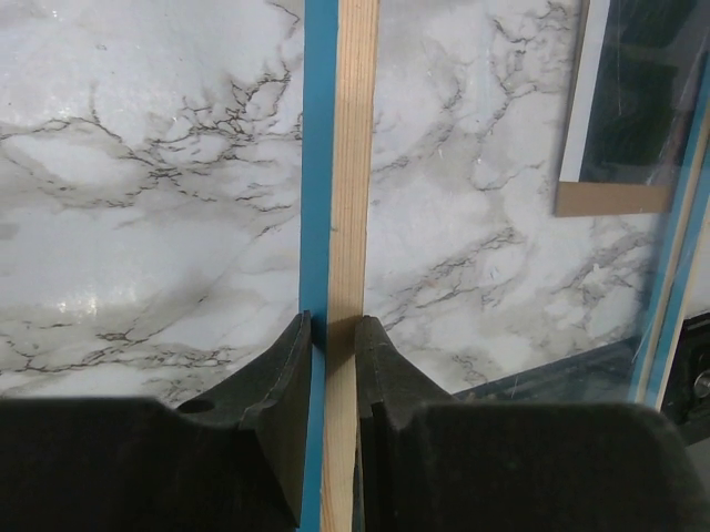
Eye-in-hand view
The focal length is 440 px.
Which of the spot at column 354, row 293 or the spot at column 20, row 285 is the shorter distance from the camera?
the spot at column 354, row 293
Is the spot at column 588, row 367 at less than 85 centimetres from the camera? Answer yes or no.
yes
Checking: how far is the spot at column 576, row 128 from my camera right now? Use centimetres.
roughly 28.6 centimetres
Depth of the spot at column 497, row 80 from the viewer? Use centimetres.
roughly 26.5 centimetres
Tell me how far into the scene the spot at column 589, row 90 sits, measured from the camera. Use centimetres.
roughly 28.2 centimetres
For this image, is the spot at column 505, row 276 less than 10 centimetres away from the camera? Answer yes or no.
no
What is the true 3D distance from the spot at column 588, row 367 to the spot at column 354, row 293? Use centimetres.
roughly 31.1 centimetres
